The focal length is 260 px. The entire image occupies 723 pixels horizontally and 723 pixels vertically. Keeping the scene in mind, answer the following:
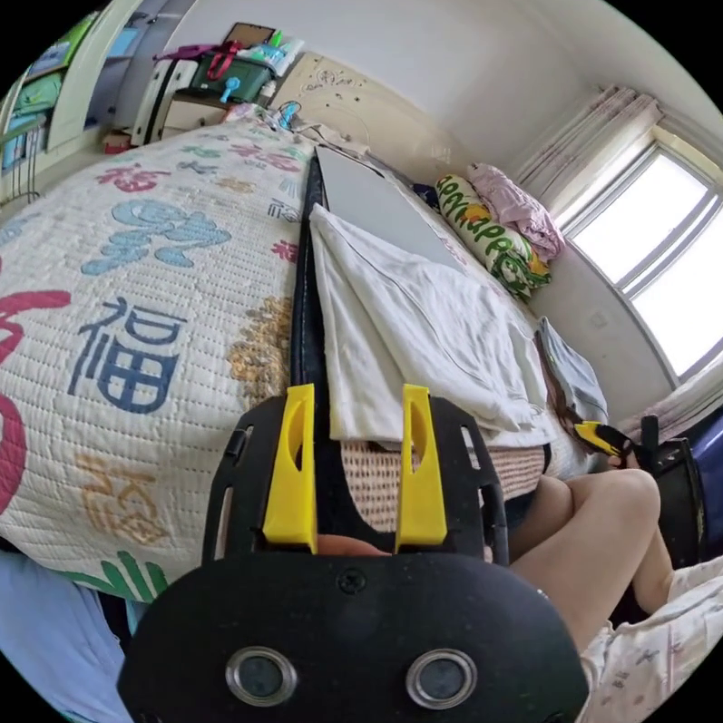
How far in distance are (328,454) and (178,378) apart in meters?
0.14

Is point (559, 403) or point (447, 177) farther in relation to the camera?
point (447, 177)

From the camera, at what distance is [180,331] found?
0.20 meters

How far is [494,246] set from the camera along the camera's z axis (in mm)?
1471

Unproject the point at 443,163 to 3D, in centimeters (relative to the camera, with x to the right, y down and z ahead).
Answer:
(82.4, -203.7, 210.4)

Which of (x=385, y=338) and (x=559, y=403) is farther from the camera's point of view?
(x=559, y=403)

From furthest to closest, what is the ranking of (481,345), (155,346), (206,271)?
(481,345), (206,271), (155,346)

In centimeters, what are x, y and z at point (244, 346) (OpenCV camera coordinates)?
(-11.5, -1.7, 23.6)

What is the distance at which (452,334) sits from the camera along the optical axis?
46.1cm

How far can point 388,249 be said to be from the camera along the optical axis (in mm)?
517

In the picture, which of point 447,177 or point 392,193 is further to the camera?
point 447,177

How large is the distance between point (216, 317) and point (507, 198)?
2035mm

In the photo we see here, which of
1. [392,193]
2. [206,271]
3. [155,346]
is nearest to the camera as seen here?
[155,346]

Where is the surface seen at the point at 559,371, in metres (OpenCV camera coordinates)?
(0.716, 0.021, 0.760)

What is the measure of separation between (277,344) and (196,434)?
5.10 inches

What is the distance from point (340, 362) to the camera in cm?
26.8

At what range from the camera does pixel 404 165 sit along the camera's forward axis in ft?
6.87

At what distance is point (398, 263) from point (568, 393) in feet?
2.33

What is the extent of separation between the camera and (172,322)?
0.657 ft

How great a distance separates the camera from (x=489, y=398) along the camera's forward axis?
1.005 ft

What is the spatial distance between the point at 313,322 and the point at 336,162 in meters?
1.19

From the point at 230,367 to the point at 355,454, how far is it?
0.14m

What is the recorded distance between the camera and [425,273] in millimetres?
521
